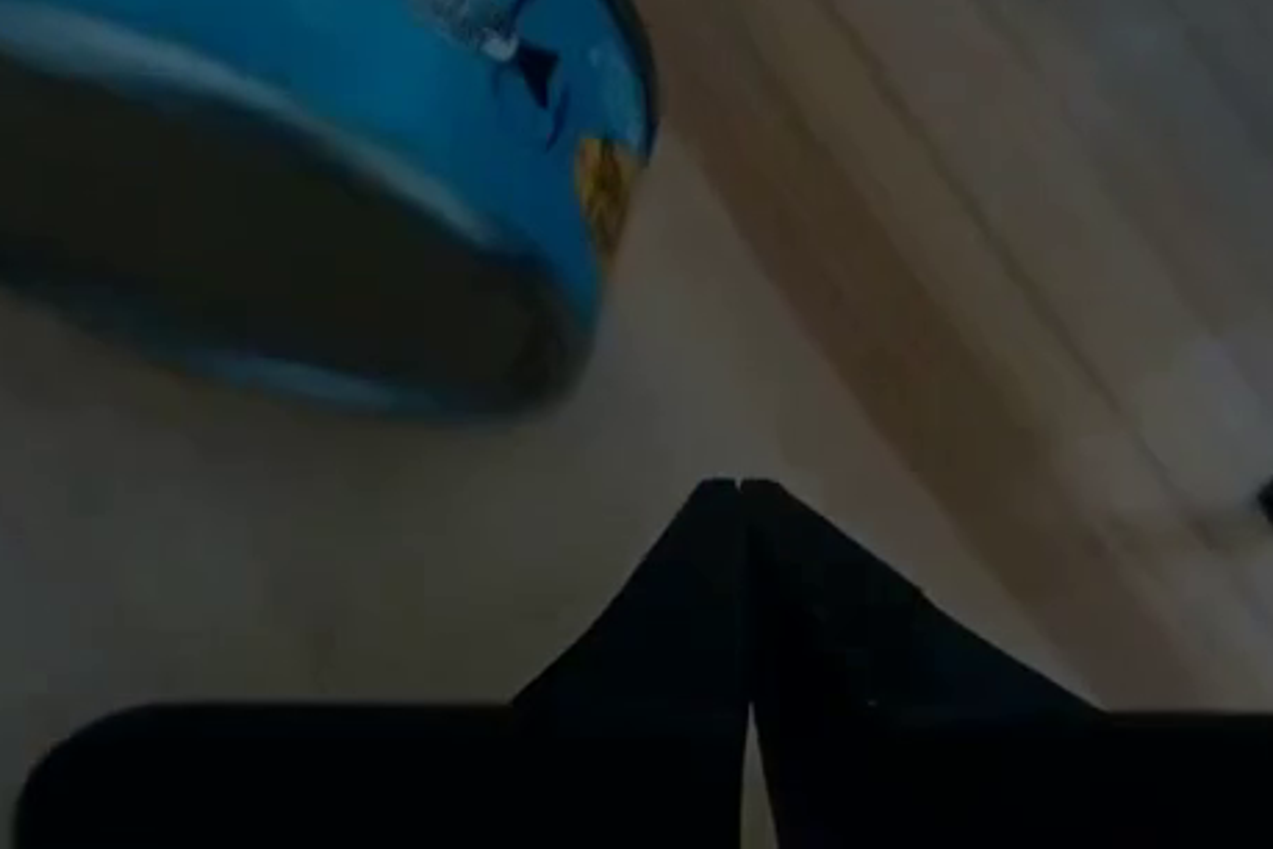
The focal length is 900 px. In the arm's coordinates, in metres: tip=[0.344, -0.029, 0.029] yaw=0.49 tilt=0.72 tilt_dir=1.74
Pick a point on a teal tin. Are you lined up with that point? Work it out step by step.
Teal tin: pixel (231, 87)
Where the gripper would land if lowered vertically: (648, 543)
Error right in the image ≈ -0.056 m
Error up in the image ≈ 0.027 m
Image right, in the arm's axes = (cos(yaw), sin(yaw)) = (cos(0.49), sin(0.49)) = (0.882, 0.471)
Image up, in the arm's axes = (-sin(yaw), cos(yaw)) = (-0.471, 0.882)
Move = error right * image right + error up * image up = -0.056 * (0.882, 0.471) + 0.027 * (-0.471, 0.882) = (-0.062, -0.003) m
Goal = tip + move = (0.344, -0.029) + (-0.062, -0.003) = (0.282, -0.032) m
Length of the move = sqrt((-0.062)^2 + (-0.003)^2) = 0.062 m
Lined up (within 0.02 m)? 0.062 >= 0.02, so no
